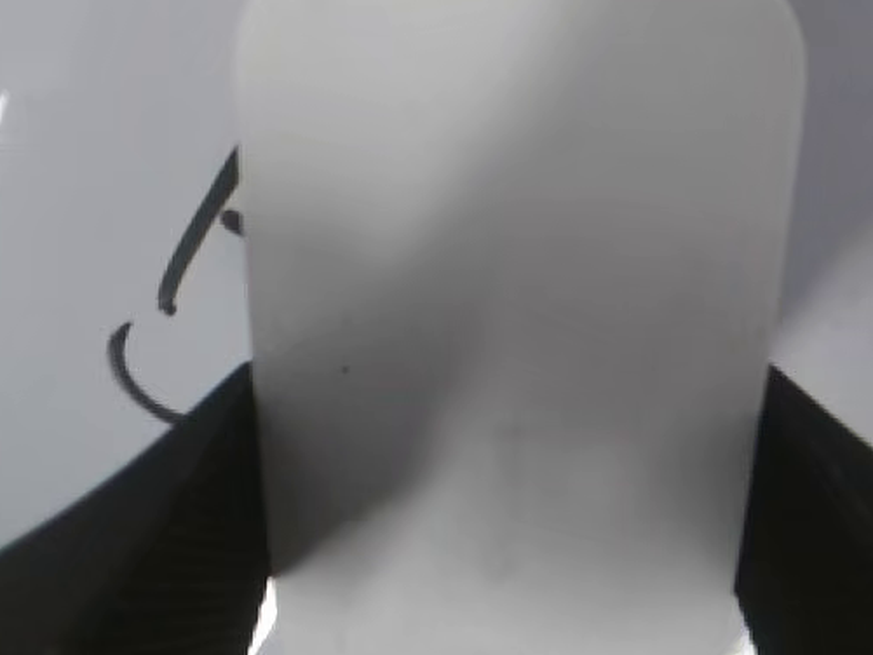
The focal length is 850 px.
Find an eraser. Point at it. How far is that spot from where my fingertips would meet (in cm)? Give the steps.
Where the fingertips would meet: pixel (499, 417), depth ≈ 12.1 cm
Eraser: pixel (520, 270), depth ≈ 9.6 cm
Forward = object depth − fingertip depth = 9.6 − 12.1 = -2.5 cm
Right of the fingertips ≈ 0.3 cm
Down from the fingertips ≈ -2.2 cm
Distance = √(forward² + right² + down²) = √((-2.5)² + 0.3² + (-2.2)²) = 3.3 cm
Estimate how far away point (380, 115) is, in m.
0.09
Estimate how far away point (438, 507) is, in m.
0.10
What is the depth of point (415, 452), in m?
0.10
